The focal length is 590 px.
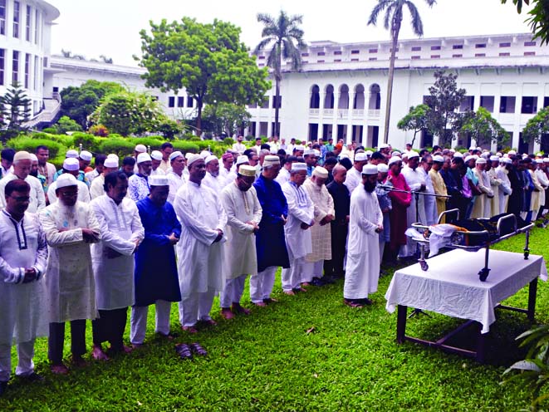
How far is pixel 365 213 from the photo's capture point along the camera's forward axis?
23.1 ft

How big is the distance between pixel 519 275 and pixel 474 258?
0.54 meters

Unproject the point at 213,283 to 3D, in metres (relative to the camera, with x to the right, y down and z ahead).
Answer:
(-0.64, 0.80, 6.07)

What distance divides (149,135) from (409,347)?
16832 mm

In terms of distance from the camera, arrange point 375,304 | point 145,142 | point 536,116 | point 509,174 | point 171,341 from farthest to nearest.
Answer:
point 536,116 → point 145,142 → point 509,174 → point 375,304 → point 171,341

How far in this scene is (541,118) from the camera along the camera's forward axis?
3280cm

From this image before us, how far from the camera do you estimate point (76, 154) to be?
960 centimetres

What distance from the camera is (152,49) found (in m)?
36.2

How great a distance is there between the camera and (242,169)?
641 centimetres

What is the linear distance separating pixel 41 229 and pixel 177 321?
2199mm

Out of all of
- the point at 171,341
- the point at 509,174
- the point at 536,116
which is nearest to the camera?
the point at 171,341

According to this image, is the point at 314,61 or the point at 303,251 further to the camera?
the point at 314,61

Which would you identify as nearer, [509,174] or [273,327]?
[273,327]

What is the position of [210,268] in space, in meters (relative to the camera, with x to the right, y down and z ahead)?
(-0.66, 0.65, 6.05)

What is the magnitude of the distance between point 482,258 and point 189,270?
10.3 ft

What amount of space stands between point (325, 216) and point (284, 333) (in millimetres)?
2201

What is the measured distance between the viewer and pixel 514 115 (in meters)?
38.2

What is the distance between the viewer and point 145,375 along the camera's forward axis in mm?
4884

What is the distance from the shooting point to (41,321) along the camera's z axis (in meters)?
4.52

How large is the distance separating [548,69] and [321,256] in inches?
1351

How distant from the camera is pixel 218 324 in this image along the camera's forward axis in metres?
6.24

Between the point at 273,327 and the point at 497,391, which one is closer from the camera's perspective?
the point at 497,391

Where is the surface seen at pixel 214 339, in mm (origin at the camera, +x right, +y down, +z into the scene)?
(-589, 1313, 5777)
